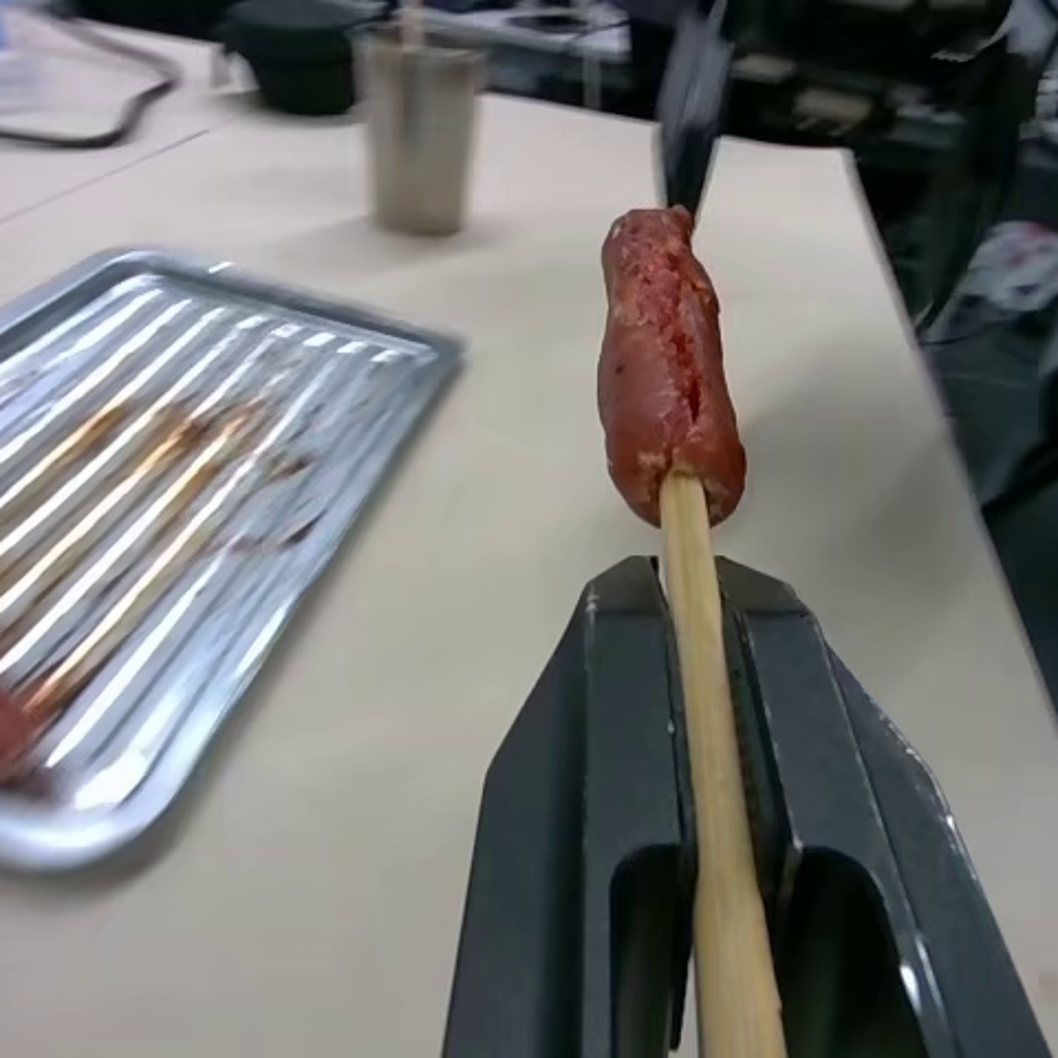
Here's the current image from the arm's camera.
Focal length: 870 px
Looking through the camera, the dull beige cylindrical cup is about 39.7 cm away.
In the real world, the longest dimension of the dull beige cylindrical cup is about 8.5 cm.
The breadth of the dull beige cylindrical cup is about 5.1 cm.
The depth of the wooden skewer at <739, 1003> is 5.8 cm.
